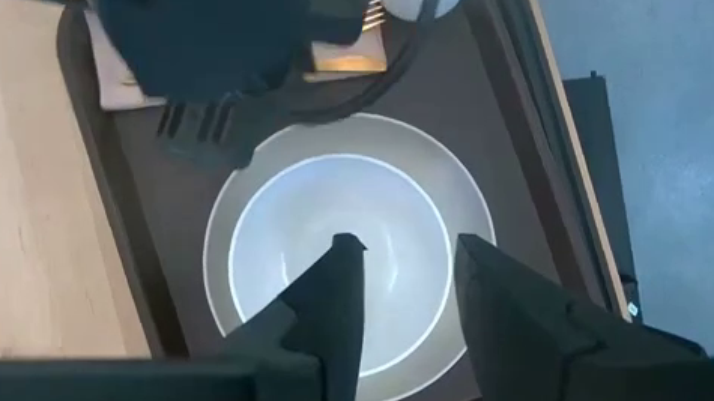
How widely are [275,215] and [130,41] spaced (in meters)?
0.216

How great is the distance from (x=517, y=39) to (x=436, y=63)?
0.071 m

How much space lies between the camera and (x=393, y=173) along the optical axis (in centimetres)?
33.6

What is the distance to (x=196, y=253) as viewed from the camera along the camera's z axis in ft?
1.295

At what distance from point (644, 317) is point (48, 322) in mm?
1363

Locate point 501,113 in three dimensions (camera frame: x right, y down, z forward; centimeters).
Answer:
(12.6, -7.6, 41.8)

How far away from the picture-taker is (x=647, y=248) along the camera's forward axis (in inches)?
50.83

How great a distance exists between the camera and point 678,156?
1.316 metres

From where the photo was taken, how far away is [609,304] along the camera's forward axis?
400 millimetres

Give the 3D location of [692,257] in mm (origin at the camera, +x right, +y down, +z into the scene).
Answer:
(910, 155, 1299)

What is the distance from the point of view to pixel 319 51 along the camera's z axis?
1.335ft

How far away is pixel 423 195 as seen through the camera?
33.2 centimetres

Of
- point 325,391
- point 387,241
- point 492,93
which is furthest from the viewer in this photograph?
point 492,93

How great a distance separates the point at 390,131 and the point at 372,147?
20 millimetres

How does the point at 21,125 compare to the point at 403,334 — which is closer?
the point at 403,334

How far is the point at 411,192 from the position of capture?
0.338 m

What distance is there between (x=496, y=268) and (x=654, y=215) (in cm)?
144.5

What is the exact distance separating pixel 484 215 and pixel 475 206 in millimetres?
10

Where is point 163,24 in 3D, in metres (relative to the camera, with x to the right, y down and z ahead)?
(-0.061, -0.055, 0.150)

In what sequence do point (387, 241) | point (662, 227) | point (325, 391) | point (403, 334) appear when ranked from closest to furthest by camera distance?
point (325, 391) < point (403, 334) < point (387, 241) < point (662, 227)

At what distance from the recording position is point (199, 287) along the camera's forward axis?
394 mm

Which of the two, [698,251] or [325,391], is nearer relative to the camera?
[325,391]

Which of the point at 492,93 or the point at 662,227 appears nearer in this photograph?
the point at 492,93
